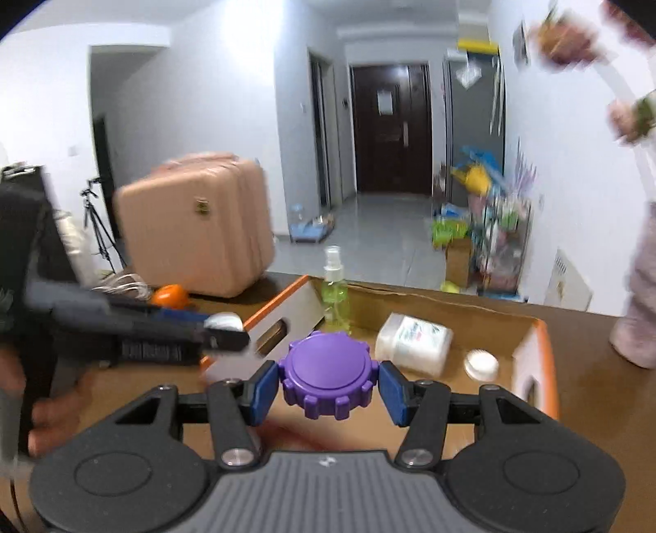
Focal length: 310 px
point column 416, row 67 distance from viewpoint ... 335.0 centimetres
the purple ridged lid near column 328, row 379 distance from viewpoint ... 13.8 centimetres
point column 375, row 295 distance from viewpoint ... 40.7 centimetres
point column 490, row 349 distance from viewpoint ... 35.2 centimetres
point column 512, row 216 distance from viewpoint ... 154.0 centimetres
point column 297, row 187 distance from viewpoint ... 294.6 centimetres
